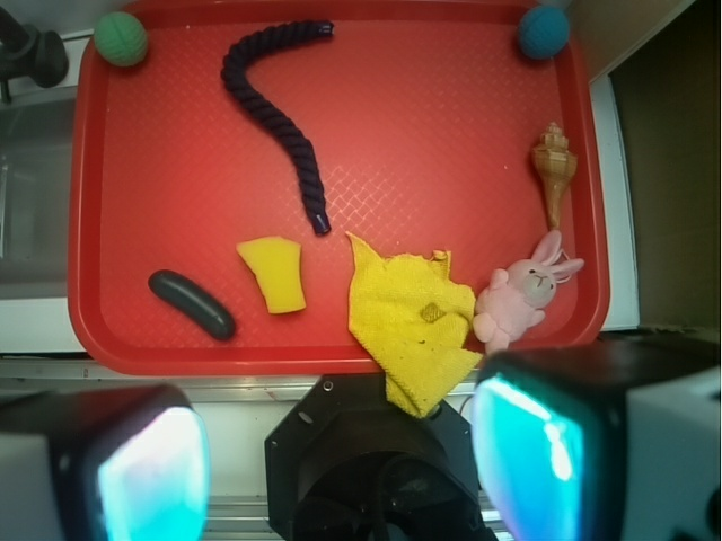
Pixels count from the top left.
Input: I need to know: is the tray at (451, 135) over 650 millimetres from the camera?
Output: No
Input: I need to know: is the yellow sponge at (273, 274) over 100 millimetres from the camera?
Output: Yes
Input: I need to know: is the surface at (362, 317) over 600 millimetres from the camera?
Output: No
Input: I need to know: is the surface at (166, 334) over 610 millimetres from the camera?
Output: No
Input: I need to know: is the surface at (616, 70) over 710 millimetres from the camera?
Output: No
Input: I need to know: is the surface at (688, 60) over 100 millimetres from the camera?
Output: Yes
